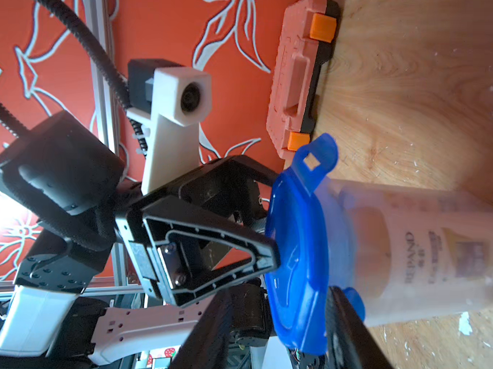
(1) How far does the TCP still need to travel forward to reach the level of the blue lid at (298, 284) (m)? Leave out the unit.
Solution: 0.019
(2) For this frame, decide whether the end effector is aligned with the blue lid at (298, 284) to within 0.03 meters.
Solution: Yep.
